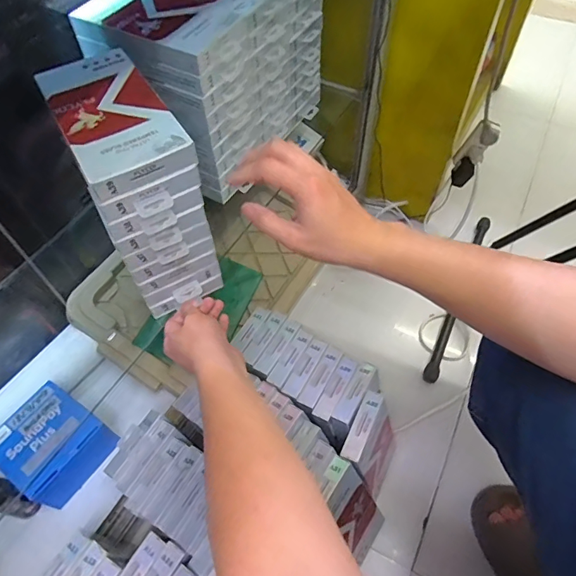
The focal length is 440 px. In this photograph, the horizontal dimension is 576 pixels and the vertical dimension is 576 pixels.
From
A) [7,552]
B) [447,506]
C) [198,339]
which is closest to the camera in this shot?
[198,339]

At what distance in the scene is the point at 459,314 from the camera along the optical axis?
0.406 metres

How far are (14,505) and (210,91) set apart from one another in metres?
0.644

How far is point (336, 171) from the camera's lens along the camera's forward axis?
3.448 ft

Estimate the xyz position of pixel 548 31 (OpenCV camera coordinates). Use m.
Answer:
(0.687, -0.676, 1.169)

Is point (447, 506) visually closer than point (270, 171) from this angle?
No

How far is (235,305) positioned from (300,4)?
48.6cm

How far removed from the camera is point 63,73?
489mm

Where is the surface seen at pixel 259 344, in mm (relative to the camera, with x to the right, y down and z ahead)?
(-43, 86, 682)

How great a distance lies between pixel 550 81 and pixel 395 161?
71.6cm

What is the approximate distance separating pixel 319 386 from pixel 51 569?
1.302 ft

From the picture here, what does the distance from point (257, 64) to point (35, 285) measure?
49.2 cm

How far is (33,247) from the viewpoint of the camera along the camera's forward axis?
68.1 cm

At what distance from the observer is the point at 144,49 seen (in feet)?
1.756

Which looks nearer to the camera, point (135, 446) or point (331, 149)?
point (135, 446)

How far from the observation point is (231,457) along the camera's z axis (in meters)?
0.338

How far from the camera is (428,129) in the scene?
90.7 cm

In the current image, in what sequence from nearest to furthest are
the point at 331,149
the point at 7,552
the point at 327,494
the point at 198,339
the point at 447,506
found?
the point at 198,339 → the point at 327,494 → the point at 7,552 → the point at 447,506 → the point at 331,149

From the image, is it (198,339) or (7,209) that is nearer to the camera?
(198,339)

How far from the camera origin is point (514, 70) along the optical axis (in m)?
1.323

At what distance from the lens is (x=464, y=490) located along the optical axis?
2.461 feet

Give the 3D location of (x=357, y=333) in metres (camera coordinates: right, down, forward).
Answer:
(0.141, 0.092, 0.903)

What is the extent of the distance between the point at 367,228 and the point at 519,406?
228 mm
